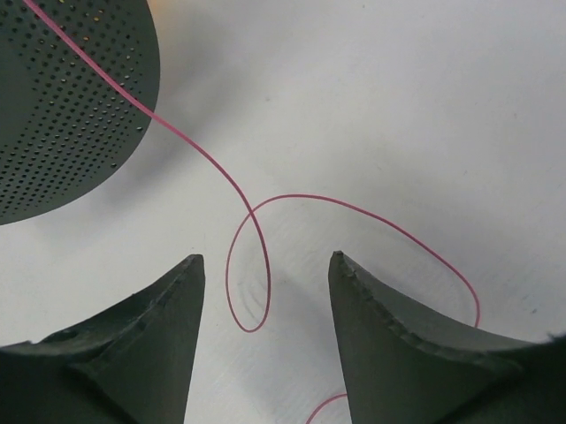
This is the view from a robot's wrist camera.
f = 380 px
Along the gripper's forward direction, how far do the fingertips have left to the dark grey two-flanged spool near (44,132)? ~63 mm
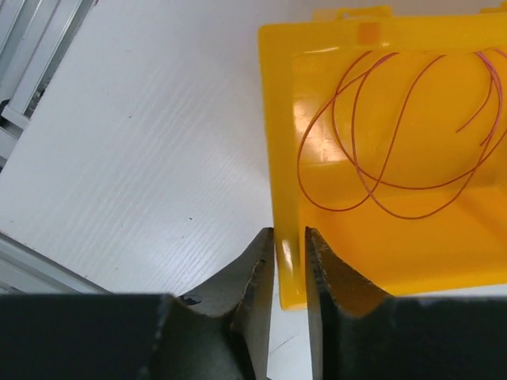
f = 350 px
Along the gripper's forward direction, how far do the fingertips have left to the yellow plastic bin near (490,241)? ~21 mm
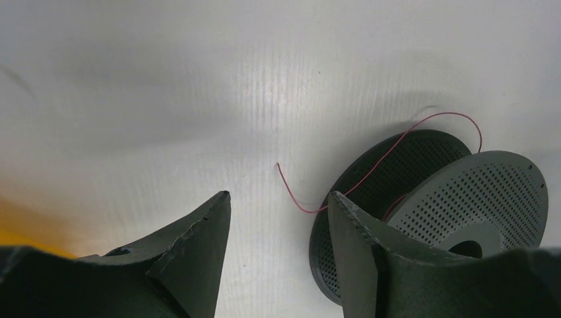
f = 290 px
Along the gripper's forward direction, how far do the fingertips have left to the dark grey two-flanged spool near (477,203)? ~33 mm
